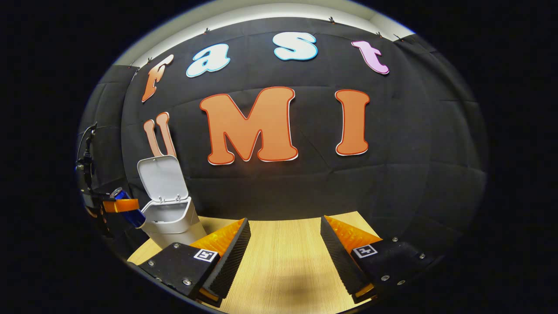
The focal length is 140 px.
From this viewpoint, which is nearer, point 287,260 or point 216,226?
point 287,260

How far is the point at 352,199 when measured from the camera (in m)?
0.600

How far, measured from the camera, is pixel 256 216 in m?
0.666

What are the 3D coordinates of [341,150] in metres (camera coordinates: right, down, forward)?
(0.241, -0.054, 0.512)

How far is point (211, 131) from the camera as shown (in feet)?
1.626

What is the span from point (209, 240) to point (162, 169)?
0.474 meters

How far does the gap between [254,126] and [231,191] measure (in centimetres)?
34.2

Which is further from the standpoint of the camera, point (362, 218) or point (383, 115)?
point (362, 218)

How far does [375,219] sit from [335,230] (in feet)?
2.725

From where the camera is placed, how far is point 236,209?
64.2 centimetres

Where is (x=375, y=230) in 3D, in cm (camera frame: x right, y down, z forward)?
(64.5, 51.7, 66.6)

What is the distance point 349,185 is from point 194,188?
736 millimetres

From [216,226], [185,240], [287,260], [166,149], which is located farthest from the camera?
[216,226]

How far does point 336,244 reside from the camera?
86 mm

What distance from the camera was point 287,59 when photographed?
40.2 centimetres

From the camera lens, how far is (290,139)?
1.647 feet

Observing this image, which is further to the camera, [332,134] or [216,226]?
[216,226]

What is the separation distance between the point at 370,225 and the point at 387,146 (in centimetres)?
56.9

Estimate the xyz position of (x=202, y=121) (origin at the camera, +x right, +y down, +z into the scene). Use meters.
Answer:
(-0.316, -0.190, 0.484)

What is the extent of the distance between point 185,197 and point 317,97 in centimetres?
66.0

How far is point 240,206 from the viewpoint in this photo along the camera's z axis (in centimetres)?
63.2

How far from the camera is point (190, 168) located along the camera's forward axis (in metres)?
0.554

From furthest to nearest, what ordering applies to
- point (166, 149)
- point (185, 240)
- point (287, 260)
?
point (166, 149), point (287, 260), point (185, 240)
